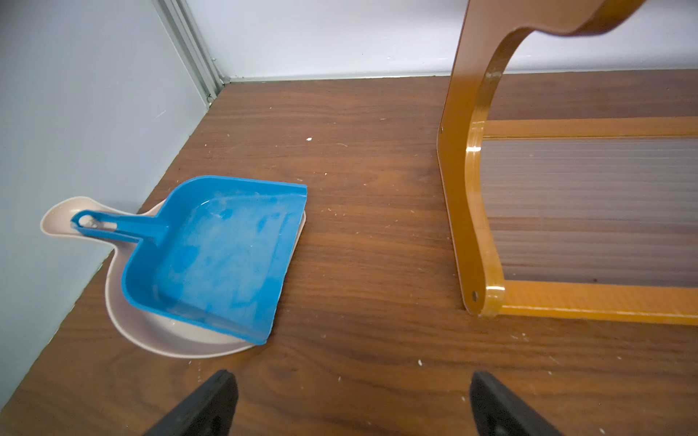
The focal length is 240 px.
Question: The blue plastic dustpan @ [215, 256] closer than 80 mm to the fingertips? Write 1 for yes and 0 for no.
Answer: 0

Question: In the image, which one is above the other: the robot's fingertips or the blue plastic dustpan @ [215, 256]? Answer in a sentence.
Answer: In the image, the blue plastic dustpan @ [215, 256] is above the robot's fingertips.

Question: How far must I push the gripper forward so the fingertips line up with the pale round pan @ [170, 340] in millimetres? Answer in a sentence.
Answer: Projected onto the approach axis, the distance from the fingertips to the pale round pan @ [170, 340] comes to 60 mm.

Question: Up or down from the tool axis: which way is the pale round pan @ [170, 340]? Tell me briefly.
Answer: Go down.

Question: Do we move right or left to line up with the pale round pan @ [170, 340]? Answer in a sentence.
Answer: From the hand's current position, the pale round pan @ [170, 340] is to the left.

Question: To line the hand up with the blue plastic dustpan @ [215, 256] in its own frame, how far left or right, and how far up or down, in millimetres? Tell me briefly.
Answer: Shift 114 mm to the left and 22 mm down.

